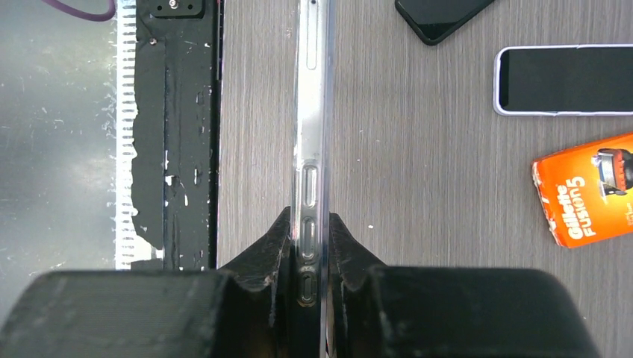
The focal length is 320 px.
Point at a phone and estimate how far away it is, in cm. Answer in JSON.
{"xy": [570, 80], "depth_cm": 35.1}
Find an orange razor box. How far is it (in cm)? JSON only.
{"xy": [583, 175], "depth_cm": 34.1}
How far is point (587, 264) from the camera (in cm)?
36.2
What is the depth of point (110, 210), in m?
0.418
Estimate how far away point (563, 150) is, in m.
0.361
